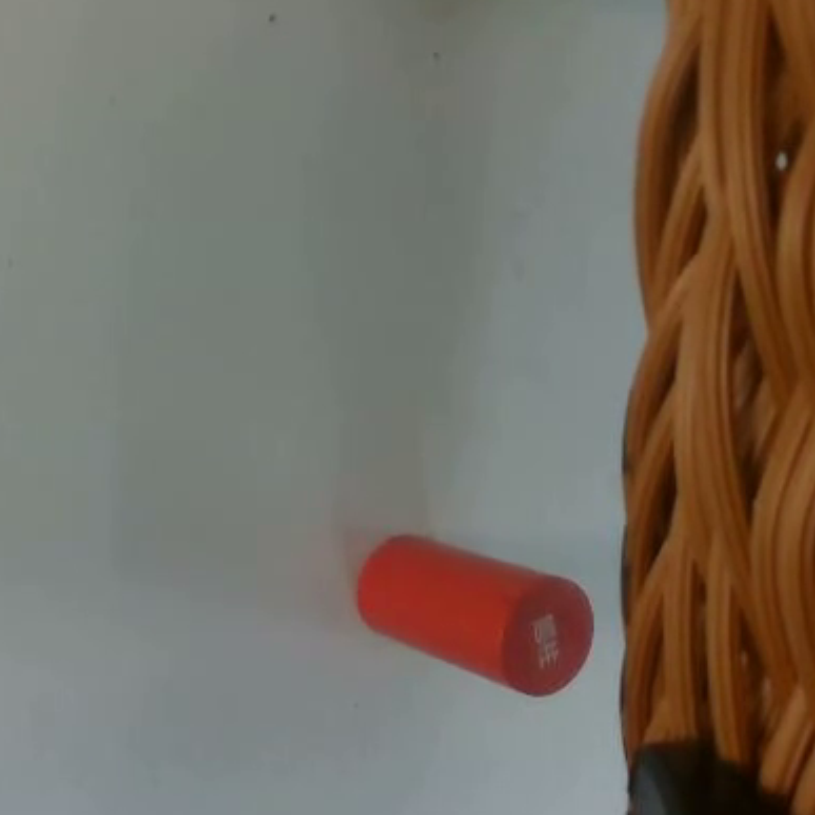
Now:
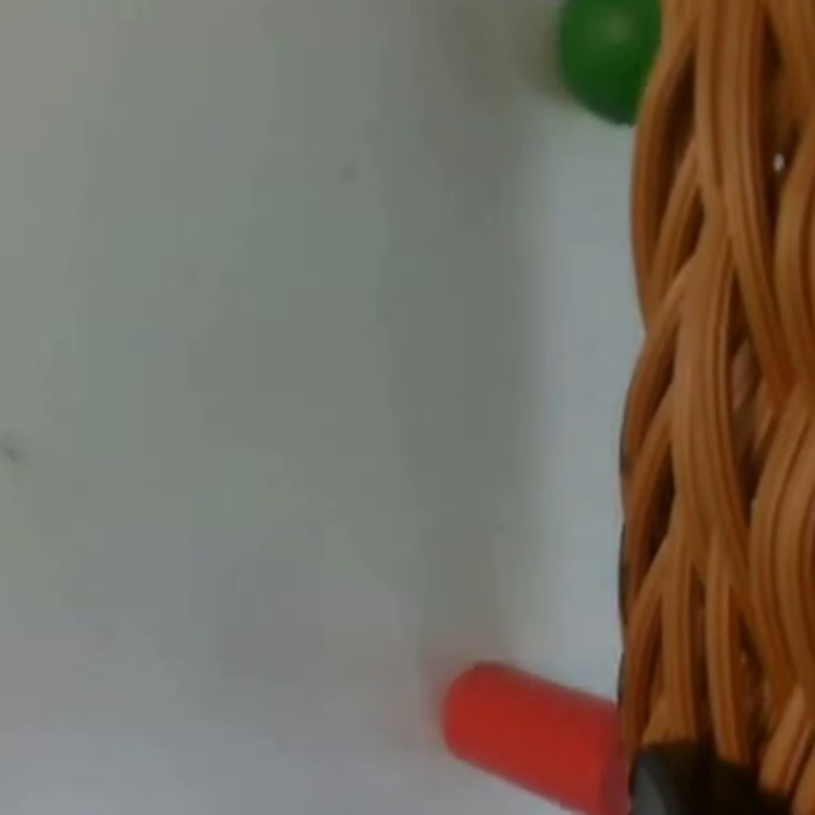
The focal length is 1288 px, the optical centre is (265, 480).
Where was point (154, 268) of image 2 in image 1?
[69, 119]
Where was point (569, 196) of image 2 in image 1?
[506, 60]
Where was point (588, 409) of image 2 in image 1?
[518, 282]
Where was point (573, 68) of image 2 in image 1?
out of view
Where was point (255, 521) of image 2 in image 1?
[174, 386]
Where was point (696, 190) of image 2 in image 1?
on the gripper
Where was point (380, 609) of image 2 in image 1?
[300, 479]
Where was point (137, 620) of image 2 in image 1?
[51, 483]
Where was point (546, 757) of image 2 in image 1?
[458, 624]
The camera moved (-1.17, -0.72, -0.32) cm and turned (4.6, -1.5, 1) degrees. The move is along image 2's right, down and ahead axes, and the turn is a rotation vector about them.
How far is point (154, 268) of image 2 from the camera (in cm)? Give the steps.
In image 1: (69, 119)
Lens distortion: small
With the camera's turn undone = (69, 119) rotated by (-4.6, 1.5, -1) degrees = (101, 232)
Disparity in x = 101 − 154 = -53 px
Pixels from centre = 101 − 265 = -164 px
Depth = (focal length × move right − pixels from centre × move ahead) / disparity = (1288 × (-1.17) − (-164) × (-0.32)) / (-53) = (-1506.96 − 52.48) / (-53) = -1559.44 / (-53) = 29.4 cm
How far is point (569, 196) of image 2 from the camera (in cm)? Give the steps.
In image 1: (506, 60)
Lens distortion: small
With the camera's turn undone = (506, 60) rotated by (-4.6, 1.5, -1) degrees = (529, 166)
Disparity in x = 529 − 569 = -40 px
Pixels from centre = 529 − 265 = 264 px
Depth = (focal length × move right − pixels from centre × move ahead) / disparity = (1288 × (-1.17) − 264 × (-0.32)) / (-40) = (-1506.96 − (-84.48)) / (-40) = -1422.48 / (-40) = 35.6 cm
